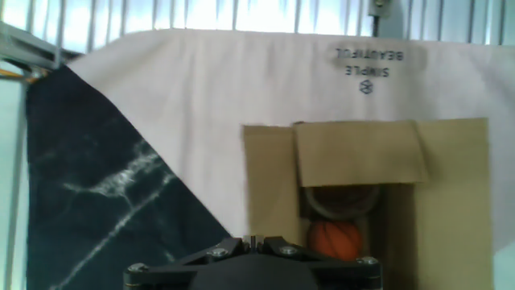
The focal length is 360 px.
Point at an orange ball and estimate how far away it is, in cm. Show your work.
Pixel: (335, 240)
Opposite edges: (308, 241), (361, 241)
Apparent size = 361 - 308 = 53 px
Actual size ≈ 5.9 cm
Distance from the camera = focal length · actual size / apparent size = 360 · 5.9 / 53 = 40.1 cm
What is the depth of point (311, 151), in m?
0.305
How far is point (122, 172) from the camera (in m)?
0.457
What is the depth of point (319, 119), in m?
0.459
